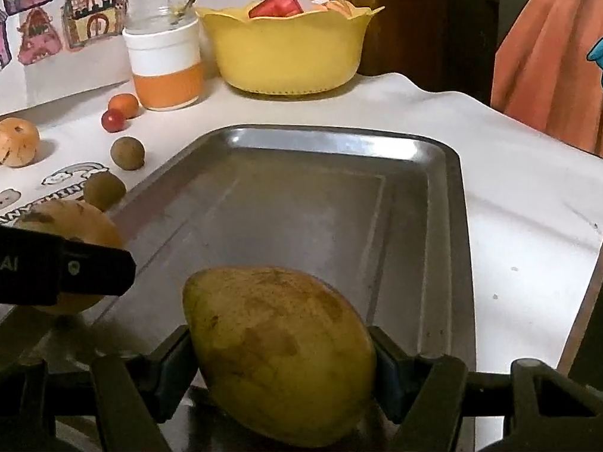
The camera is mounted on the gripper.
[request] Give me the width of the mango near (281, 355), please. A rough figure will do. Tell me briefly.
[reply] The mango near (281, 355) is approximately 5 cm in width.
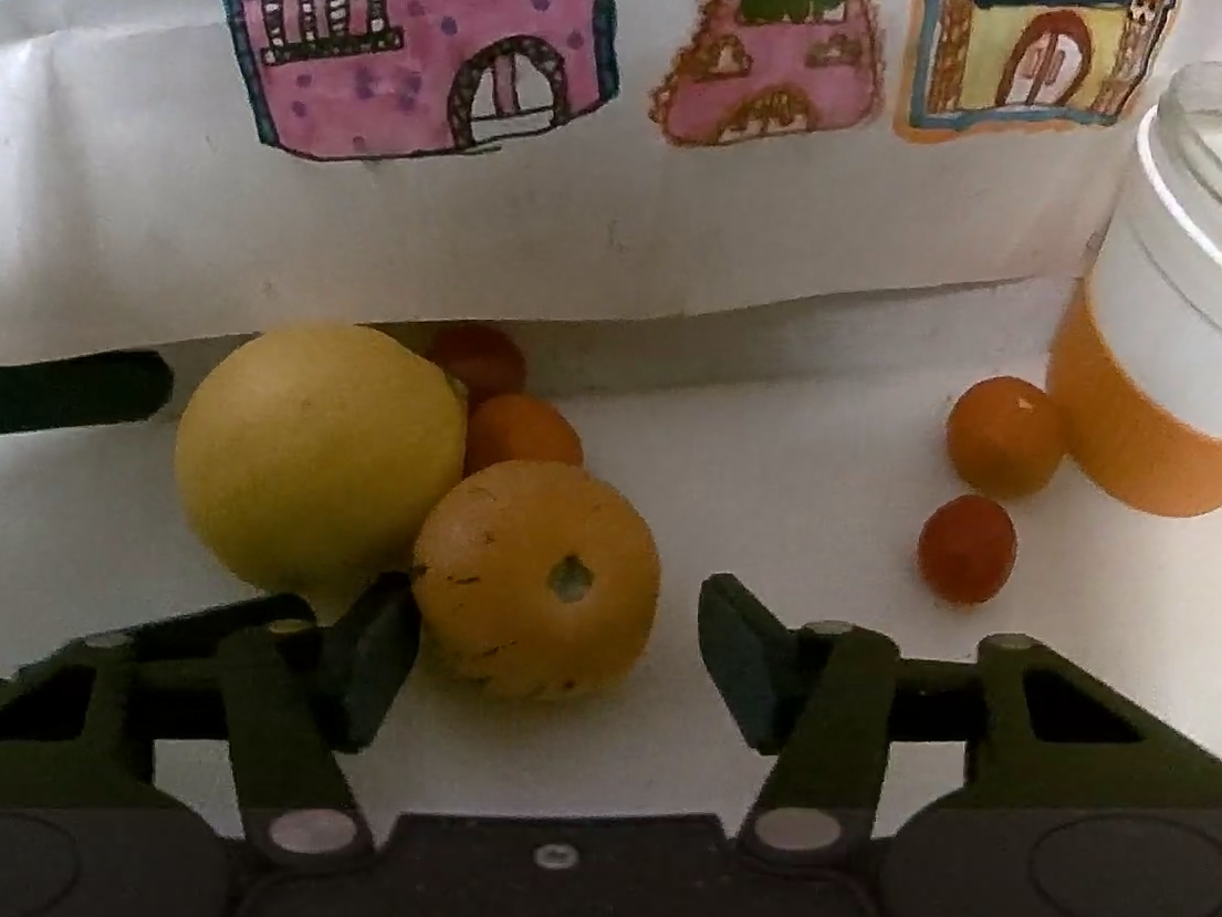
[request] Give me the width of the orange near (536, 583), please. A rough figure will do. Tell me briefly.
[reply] The orange near (536, 583) is approximately 5 cm in width.
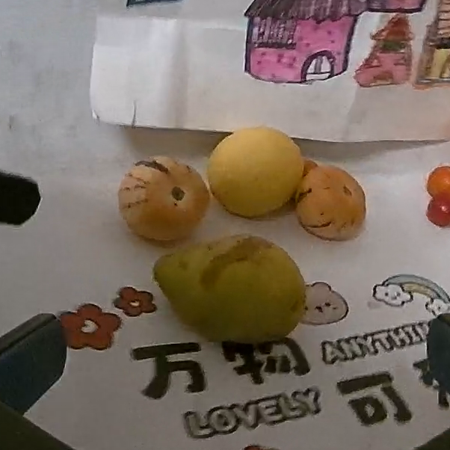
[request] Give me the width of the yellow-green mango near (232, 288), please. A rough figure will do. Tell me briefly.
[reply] The yellow-green mango near (232, 288) is approximately 7 cm in width.
